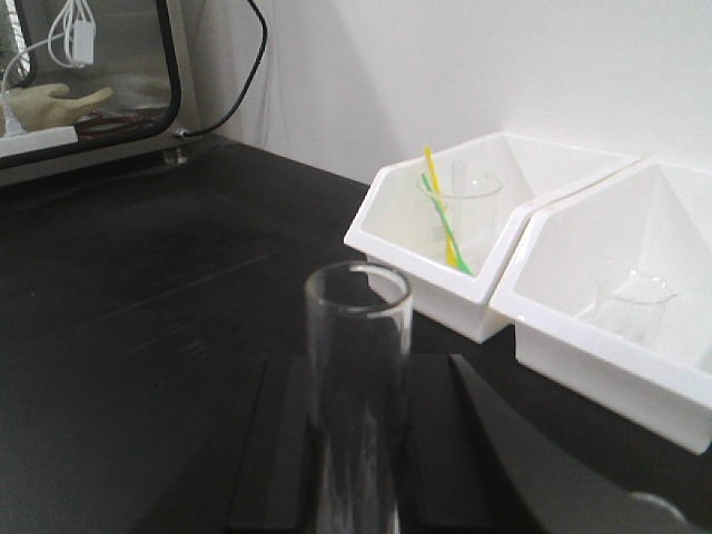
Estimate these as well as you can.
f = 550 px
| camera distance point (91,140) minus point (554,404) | 17.9 in |
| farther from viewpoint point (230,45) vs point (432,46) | point (230,45) |
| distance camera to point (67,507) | 12.3 in |
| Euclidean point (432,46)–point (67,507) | 22.6 in |
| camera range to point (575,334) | 13.9 in |
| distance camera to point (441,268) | 16.7 in |
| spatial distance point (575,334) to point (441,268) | 4.3 in |
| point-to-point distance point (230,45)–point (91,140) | 11.8 in |
